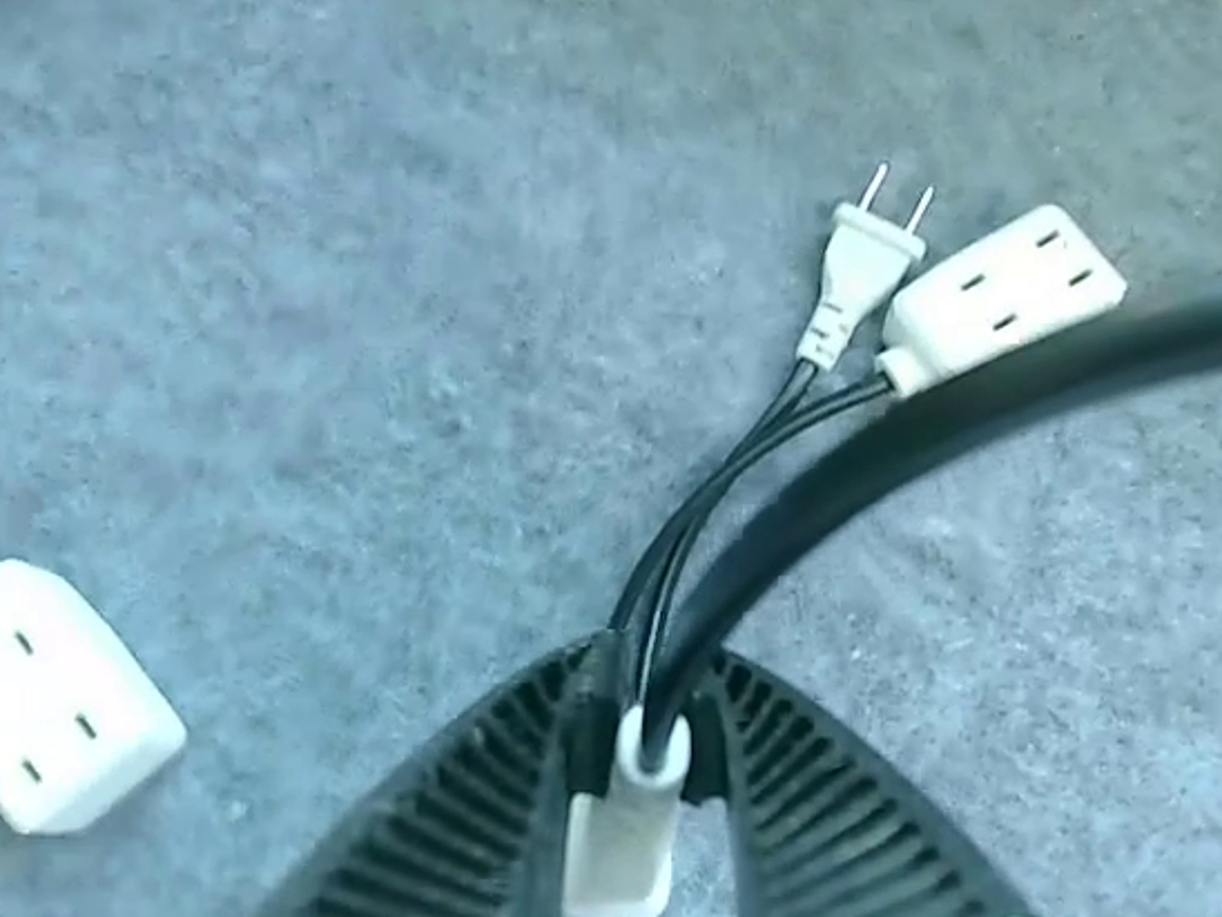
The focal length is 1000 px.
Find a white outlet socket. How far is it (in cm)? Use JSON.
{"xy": [1002, 293], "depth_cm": 22.9}
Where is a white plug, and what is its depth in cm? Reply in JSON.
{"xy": [623, 819], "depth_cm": 12.0}
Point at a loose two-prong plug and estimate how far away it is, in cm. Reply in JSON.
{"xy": [870, 255], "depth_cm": 24.2}
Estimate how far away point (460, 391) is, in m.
0.238
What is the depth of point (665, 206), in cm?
25.5
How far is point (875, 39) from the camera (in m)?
0.273
